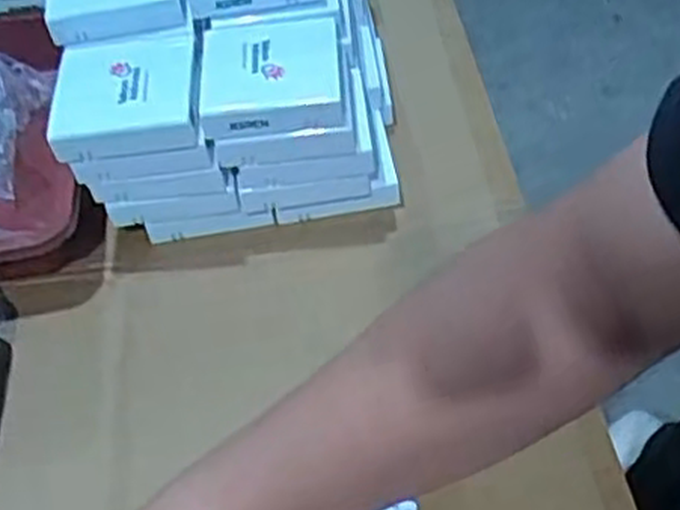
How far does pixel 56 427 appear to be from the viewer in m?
0.541

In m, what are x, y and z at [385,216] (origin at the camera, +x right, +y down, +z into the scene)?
(0.032, -0.025, 0.615)

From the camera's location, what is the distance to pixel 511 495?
0.458 metres

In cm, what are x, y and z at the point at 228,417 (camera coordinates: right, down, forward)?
(-7.0, 10.2, 55.2)

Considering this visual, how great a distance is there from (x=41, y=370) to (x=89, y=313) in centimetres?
4.7

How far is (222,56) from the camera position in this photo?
0.582m

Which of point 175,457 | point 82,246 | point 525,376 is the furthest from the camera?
point 82,246

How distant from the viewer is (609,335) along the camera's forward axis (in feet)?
1.195

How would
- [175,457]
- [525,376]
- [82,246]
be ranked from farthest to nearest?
[82,246]
[175,457]
[525,376]

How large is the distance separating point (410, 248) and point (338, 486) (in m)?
0.267

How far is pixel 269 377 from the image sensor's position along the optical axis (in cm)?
56.3

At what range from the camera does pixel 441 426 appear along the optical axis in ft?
1.179

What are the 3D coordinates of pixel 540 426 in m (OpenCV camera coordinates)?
(0.089, 0.076, 0.385)

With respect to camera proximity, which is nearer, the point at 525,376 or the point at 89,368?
the point at 525,376

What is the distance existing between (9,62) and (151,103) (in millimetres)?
216

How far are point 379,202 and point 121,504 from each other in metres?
0.260

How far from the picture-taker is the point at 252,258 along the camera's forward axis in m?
0.599

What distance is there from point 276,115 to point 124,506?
0.250 metres

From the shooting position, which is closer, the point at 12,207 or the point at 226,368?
the point at 226,368

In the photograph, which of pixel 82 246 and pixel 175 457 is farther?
pixel 82 246

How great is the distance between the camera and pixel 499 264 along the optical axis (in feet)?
1.255

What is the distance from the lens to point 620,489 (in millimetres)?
463

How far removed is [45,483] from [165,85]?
0.818 feet
